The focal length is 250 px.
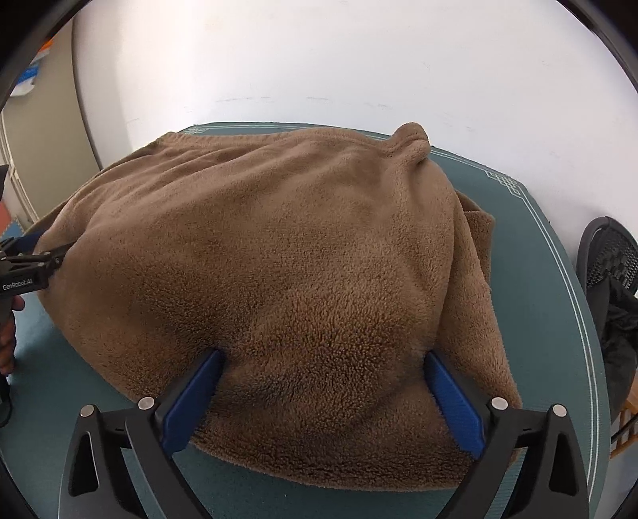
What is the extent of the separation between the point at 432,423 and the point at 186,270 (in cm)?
13.2

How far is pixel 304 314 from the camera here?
0.098 meters

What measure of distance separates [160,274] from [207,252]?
0.028m

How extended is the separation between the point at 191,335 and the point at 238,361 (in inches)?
1.06

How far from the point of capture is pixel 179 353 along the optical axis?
9.7 centimetres

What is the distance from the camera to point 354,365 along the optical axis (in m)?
0.091

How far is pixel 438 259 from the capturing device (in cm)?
11.8

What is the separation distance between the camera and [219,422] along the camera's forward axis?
0.086m

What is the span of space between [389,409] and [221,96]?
671mm

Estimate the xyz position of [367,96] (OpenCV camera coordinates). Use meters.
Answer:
(0.087, -0.343, 0.380)

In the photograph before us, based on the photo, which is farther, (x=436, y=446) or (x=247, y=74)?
(x=247, y=74)

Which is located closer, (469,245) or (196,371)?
(196,371)

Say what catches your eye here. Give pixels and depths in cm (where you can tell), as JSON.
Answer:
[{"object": "thick brown fleece garment", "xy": [278, 256], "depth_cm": 11.6}, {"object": "round teal mat-covered table", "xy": [530, 256]}]

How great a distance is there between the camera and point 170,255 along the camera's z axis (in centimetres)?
11.0

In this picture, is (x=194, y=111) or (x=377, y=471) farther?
(x=194, y=111)

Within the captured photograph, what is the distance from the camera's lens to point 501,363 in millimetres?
88

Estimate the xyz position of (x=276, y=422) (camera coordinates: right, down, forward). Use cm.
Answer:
(-1.8, 5.9, 8.5)

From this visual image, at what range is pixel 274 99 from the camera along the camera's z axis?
439 mm
